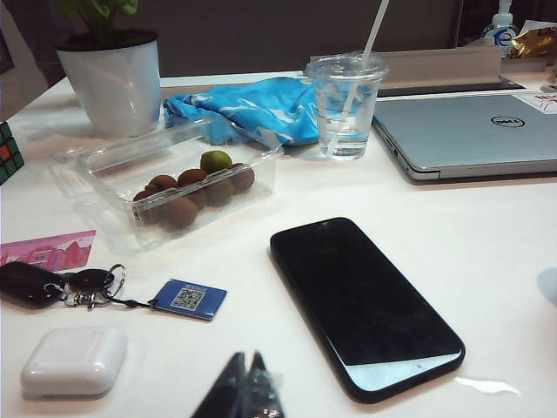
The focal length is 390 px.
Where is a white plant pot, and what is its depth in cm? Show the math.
Pixel: (115, 83)
Edges: (106, 34), (113, 135)
Apparent size = sqrt((113 - 106)**2 + (135 - 34)**2) = 101 px
Real size ~ 13.2 cm
Depth = focal length * real size / apparent size = 390 * 13.2 / 101 = 51.0 cm
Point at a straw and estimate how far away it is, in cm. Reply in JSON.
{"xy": [346, 105], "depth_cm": 44.7}
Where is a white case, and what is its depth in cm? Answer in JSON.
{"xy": [74, 359], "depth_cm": 23.7}
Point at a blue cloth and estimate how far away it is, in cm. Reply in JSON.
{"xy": [251, 110], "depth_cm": 54.0}
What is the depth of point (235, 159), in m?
0.504
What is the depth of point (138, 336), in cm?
27.5
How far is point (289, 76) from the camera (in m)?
0.777
